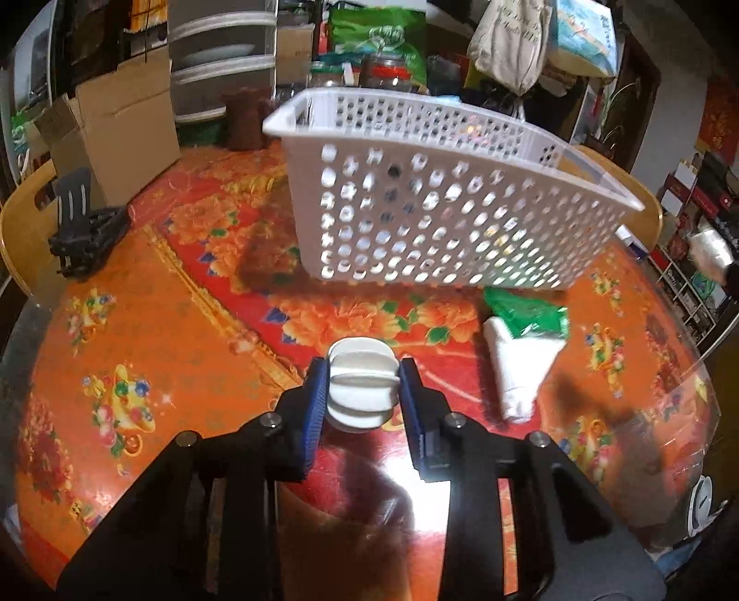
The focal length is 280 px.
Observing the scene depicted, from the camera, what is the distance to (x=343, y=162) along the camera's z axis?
0.14m

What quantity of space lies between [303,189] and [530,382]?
0.18 m

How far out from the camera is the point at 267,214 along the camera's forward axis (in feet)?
0.94

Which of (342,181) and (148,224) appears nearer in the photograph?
(342,181)

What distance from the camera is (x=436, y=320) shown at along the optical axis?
0.688 feet

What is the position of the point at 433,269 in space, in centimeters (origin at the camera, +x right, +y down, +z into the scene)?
(5.1, -1.7, 20.1)

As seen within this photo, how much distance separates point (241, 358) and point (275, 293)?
0.06 metres

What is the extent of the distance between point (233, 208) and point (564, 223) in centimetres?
32.1

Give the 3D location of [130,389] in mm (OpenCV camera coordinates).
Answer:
(-162, 67, 141)

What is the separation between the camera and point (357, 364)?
116 mm

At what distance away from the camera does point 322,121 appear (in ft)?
0.89

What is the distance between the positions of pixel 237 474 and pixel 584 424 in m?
0.23

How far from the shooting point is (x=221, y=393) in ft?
0.51

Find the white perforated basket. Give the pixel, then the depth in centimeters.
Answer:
(430, 217), 16.2 centimeters

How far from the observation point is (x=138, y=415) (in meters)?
0.13

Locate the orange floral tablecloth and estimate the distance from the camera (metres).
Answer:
(153, 333), 0.174 metres

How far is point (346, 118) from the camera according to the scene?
0.28 meters

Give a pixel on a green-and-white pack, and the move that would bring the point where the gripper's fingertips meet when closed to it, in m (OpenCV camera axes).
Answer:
[522,352], offset (0.106, 0.004, 0.032)

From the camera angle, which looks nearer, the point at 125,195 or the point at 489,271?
the point at 489,271

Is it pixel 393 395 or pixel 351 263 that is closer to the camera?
pixel 393 395

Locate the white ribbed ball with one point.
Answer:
(361, 391)
